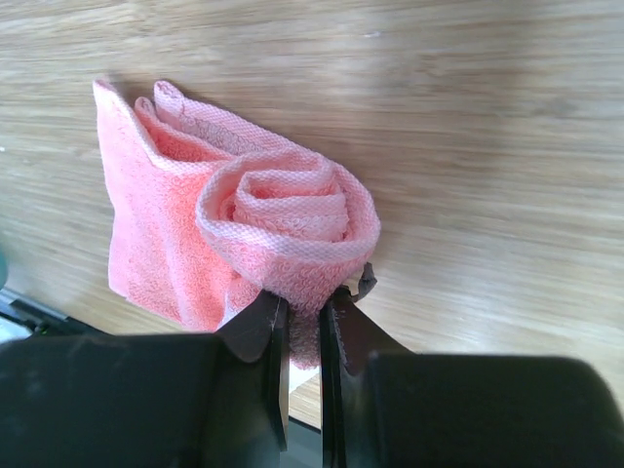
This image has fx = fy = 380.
closest between the salmon-pink towel at pixel (284, 209) and the spot at (598, 92) = The spot at (598, 92).
the salmon-pink towel at pixel (284, 209) distance from the spot at (448, 22) = 0.067 m.
depth of the spot at (448, 22) = 0.096 m.
depth at the spot at (253, 162) = 0.136 m.
the spot at (472, 52) depth = 0.097 m.
the spot at (399, 139) z distance from camera = 0.121 m.
